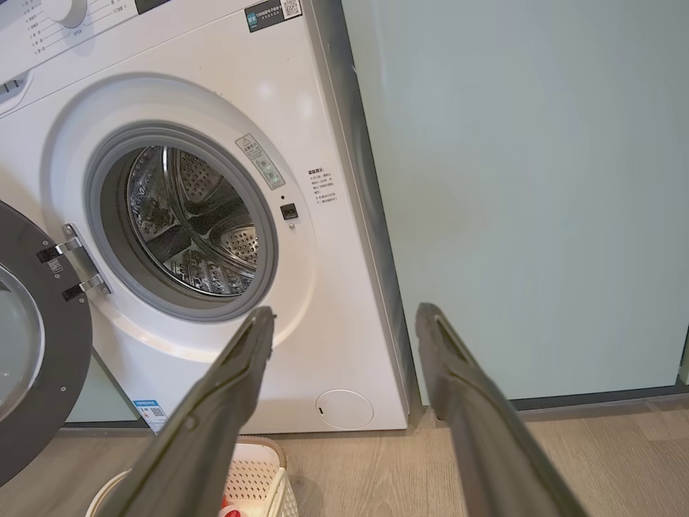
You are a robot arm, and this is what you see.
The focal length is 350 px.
Relative to the camera, pixel (x=105, y=70) sits at a depth of 45.5 cm.
The camera is separated from pixel (x=656, y=291) by 49.3 cm.
The camera's distance to pixel (x=17, y=444) comes out to 50.3 cm.
